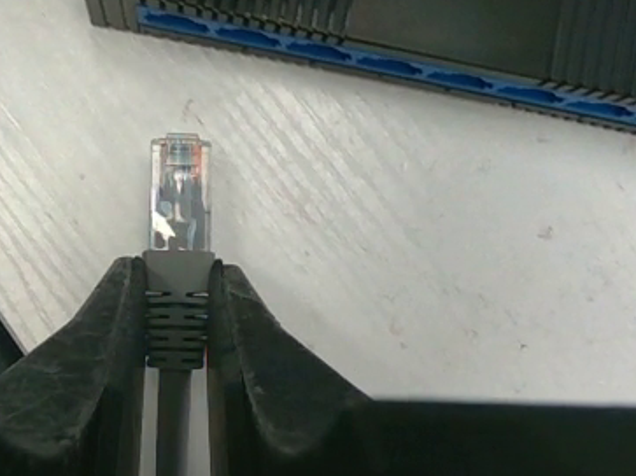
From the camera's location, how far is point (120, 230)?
0.523ft

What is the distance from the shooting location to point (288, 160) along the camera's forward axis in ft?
0.543

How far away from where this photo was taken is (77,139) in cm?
15.7

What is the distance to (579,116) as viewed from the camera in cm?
17.0

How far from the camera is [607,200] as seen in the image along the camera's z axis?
0.178 meters

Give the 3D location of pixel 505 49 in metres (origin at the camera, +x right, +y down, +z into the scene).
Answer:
(0.034, -0.035, 0.146)

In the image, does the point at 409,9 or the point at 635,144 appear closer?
the point at 409,9

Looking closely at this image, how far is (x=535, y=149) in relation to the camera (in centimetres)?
17.5

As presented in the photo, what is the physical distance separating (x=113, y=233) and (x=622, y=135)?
4.48 inches

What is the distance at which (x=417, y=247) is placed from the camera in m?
0.171

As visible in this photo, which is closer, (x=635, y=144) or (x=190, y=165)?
(x=190, y=165)

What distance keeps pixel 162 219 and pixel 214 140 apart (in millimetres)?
29

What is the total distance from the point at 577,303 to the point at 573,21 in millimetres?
62

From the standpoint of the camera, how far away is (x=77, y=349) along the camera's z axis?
9.4 cm

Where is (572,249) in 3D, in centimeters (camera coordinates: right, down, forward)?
(5.4, 0.2, 17.7)

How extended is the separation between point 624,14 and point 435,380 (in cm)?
8.2

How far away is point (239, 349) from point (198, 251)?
0.157ft

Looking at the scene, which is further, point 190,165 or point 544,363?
point 544,363

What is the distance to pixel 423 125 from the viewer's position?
17.0cm

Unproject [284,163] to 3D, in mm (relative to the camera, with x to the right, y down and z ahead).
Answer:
(-8, -16, 165)
